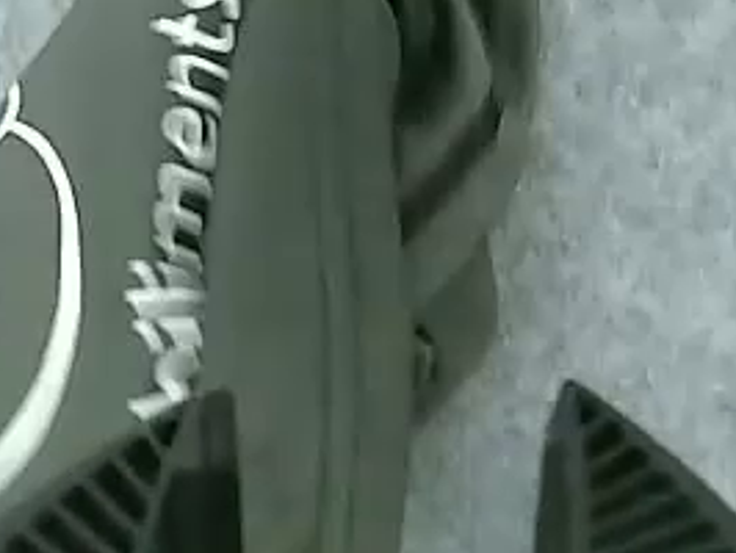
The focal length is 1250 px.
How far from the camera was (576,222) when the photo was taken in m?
0.295

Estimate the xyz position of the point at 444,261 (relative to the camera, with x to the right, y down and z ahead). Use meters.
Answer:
(0.017, -0.003, 0.281)

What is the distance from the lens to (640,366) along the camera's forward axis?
0.290 metres

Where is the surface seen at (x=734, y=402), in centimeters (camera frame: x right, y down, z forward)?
(8.2, 2.8, 28.8)

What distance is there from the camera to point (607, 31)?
0.984 feet

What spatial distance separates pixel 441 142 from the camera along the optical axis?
0.270 m

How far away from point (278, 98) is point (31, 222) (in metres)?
0.060

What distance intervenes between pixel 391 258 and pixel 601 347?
2.58 inches

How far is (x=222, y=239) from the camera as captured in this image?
252 millimetres

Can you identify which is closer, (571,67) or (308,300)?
(308,300)

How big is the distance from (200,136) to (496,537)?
0.369 ft

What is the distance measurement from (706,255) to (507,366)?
0.172 ft

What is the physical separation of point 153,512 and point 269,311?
141 mm

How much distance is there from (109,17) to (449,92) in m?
0.076

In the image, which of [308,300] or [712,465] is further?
[712,465]

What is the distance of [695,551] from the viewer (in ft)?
0.345

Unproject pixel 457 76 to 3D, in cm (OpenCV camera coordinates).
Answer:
(2.0, -4.4, 27.2)

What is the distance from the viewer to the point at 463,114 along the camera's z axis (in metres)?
0.272

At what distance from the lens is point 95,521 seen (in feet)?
0.359

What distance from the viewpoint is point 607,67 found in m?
0.299
